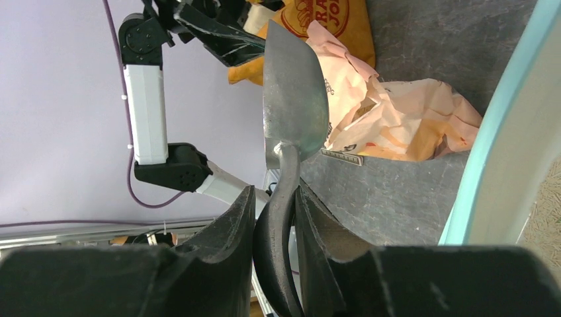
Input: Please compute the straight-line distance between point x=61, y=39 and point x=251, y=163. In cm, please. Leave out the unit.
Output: 62.9
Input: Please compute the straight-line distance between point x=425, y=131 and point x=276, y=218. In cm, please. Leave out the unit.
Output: 32.5
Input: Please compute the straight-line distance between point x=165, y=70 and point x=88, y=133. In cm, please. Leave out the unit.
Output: 27.4
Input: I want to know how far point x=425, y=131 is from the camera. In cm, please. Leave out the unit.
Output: 37.8
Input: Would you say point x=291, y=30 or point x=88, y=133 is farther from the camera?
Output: point x=88, y=133
